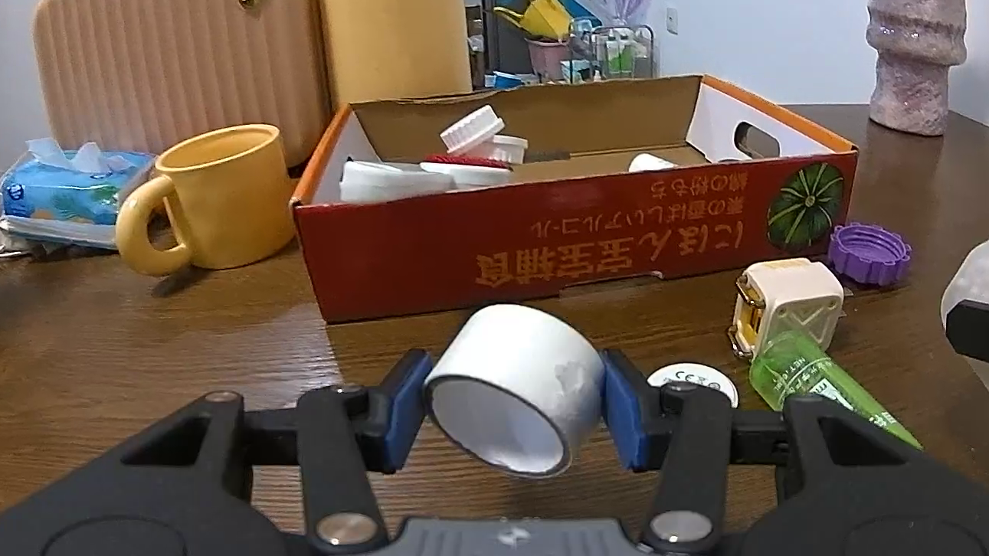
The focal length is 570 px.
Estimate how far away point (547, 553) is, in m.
0.055
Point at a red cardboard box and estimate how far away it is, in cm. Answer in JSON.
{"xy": [572, 238], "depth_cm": 29.5}
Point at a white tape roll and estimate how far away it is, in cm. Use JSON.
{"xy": [519, 385], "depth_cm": 12.2}
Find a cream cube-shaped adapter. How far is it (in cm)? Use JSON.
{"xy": [790, 312], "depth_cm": 23.1}
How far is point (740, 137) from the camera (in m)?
0.452
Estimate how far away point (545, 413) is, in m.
0.121
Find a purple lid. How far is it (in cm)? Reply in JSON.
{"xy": [869, 253], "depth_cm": 30.1}
